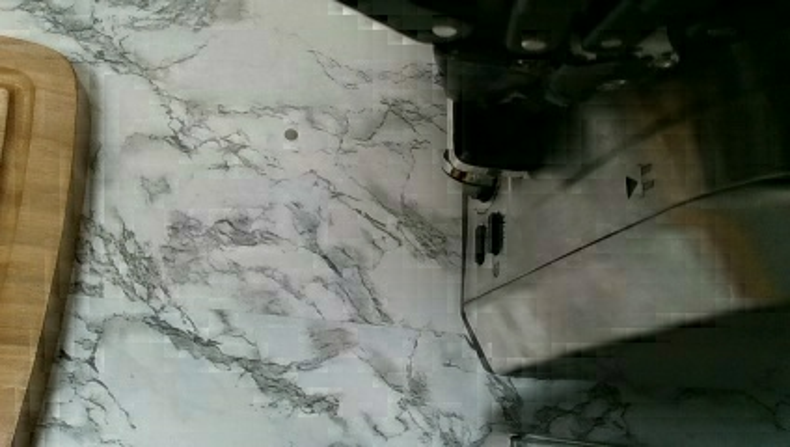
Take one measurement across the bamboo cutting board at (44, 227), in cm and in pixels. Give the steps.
Actual span ≈ 13.9 cm
Endpoints: (44, 47), (44, 388)
Span in pixels = 388 − 47 = 341 px
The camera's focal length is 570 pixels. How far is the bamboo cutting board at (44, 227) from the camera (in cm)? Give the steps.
Distance = focal length × actual span / span in pixels = 570 × 13.9 / 341 = 23.2 cm
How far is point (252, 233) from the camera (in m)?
0.26
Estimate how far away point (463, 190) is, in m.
0.26
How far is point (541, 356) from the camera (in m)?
0.20
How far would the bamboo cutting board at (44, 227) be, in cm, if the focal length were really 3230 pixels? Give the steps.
Distance = focal length × actual span / span in pixels = 3230 × 13.9 / 341 = 131.7 cm
